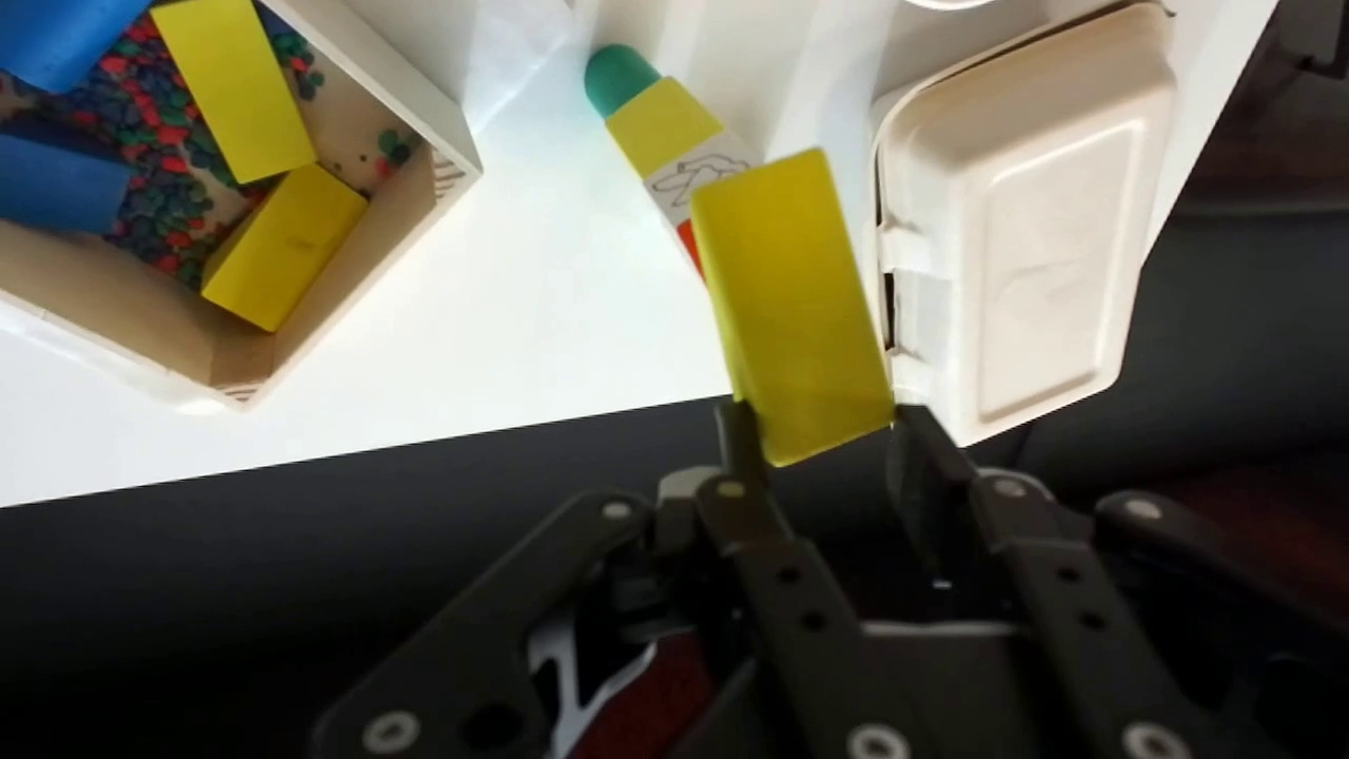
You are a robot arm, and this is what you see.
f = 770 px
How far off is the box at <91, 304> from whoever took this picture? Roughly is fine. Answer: Relative to the camera, the box at <91, 304> sits at a depth of 27 cm.
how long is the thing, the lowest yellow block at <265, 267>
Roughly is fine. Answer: Based on the photo, the length of the lowest yellow block at <265, 267> is estimated at 7 cm.
